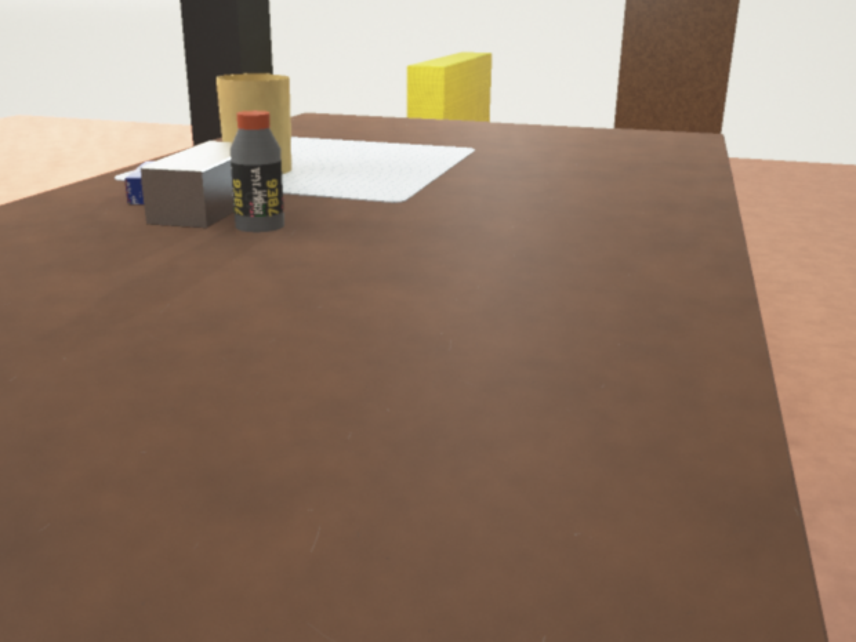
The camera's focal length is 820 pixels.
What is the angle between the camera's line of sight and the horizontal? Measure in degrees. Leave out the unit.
22
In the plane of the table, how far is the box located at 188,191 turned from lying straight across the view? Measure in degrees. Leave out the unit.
79
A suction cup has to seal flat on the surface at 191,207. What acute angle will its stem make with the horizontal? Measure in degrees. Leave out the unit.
0
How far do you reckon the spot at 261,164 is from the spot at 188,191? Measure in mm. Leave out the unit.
80
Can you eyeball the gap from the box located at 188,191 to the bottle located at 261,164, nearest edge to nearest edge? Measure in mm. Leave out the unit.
22
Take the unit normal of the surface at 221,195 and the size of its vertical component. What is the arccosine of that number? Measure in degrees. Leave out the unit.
90
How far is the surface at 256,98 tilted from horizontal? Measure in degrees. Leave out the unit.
89
